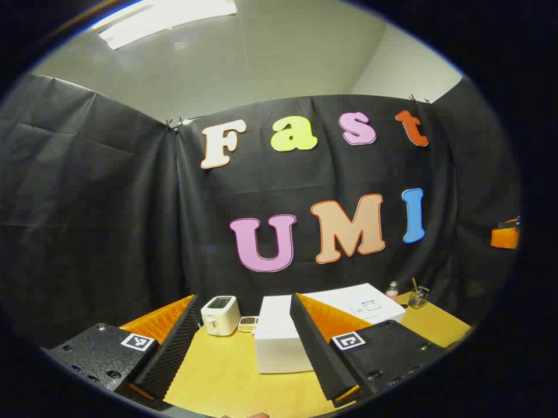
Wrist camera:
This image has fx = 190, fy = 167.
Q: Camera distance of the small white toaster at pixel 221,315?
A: 0.602 metres
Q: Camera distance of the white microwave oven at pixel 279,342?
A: 0.330 metres
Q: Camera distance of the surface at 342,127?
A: 0.846 metres
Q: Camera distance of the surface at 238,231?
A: 0.843 metres
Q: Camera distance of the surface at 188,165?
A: 0.923 metres
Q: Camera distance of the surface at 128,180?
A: 0.571 metres
